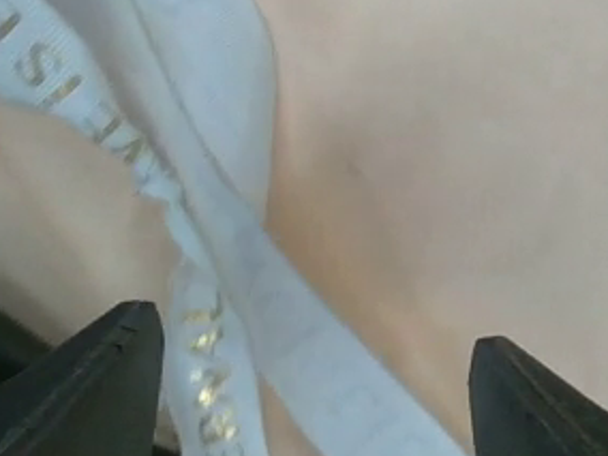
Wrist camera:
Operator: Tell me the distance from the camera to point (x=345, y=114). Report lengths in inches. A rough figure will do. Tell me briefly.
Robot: 7 in, roughly.
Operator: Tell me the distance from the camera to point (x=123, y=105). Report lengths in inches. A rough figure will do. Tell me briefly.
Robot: 7 in, roughly.
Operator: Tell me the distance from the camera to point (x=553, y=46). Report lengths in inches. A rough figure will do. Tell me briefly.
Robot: 7 in, roughly.
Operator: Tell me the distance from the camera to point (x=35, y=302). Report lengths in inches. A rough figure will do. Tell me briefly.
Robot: 10 in, roughly.
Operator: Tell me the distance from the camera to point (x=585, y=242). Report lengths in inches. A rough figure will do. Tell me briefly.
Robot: 7 in, roughly.
